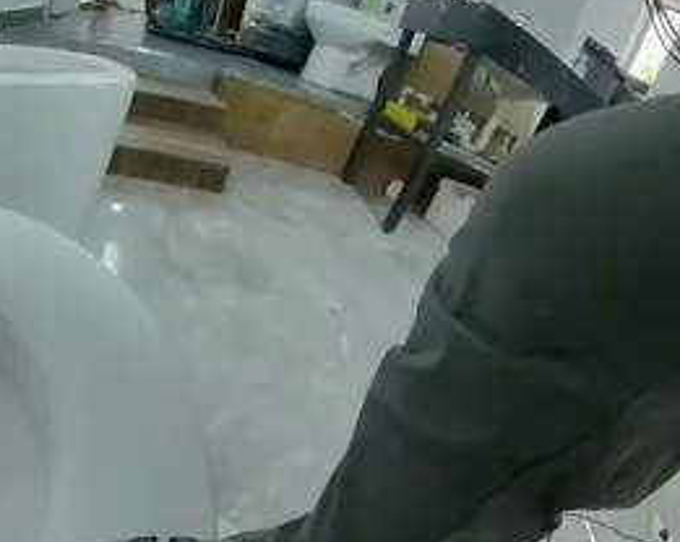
Prompt: Depth-wise, which is further back, the spot at pixel (251,186) or the spot at pixel (439,108)? Format: JSON
Response: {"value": "spot at pixel (439,108)"}

Prompt: Depth estimate for the spot at pixel (360,264), please. Give it in meters. Format: JSON
Response: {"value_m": 1.3}

Prompt: Which object lies further away from the lens, the spot at pixel (204,170) or the spot at pixel (139,293)? Format: JSON
Response: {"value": "spot at pixel (204,170)"}

Prompt: How far off is the spot at pixel (225,199) from the spot at pixel (251,186) (meters)? Format: JSON
Response: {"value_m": 0.2}

